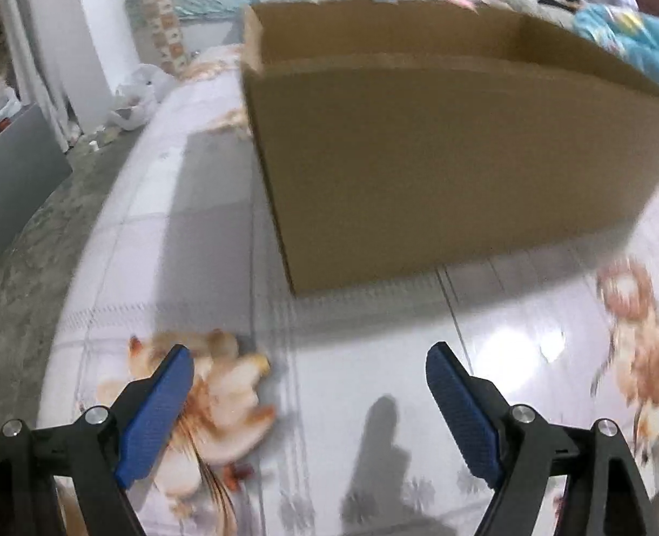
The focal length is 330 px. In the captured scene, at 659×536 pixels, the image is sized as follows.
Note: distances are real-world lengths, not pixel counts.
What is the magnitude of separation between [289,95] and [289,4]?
206 mm

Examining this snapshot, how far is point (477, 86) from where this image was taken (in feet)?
0.287

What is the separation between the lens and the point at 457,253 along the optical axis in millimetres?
165

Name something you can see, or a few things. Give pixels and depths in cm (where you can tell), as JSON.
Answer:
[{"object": "white flowered bed sheet", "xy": [363, 350], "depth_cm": 14.9}, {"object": "grey cabinet", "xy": [6, 177]}, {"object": "open cardboard box", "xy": [449, 155], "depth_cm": 11.1}]

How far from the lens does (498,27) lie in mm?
234

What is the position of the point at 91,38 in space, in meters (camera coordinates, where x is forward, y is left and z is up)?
(0.975, 1.116, 1.094)

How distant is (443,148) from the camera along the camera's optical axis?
0.107m

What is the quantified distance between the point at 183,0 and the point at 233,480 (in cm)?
222.0

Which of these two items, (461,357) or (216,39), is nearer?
(461,357)

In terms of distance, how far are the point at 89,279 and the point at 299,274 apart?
145 mm

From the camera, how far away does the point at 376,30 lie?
0.233 metres

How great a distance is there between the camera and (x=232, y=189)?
0.224 metres

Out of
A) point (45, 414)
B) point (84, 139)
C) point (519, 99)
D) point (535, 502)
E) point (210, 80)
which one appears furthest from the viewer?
point (84, 139)

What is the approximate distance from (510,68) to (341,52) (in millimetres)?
209

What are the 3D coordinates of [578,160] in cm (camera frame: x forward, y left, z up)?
(12.2, -12.3, 5.1)

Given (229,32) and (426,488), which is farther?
(229,32)

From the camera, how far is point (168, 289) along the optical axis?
6.75 inches

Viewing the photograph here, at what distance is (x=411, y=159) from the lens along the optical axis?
110 millimetres
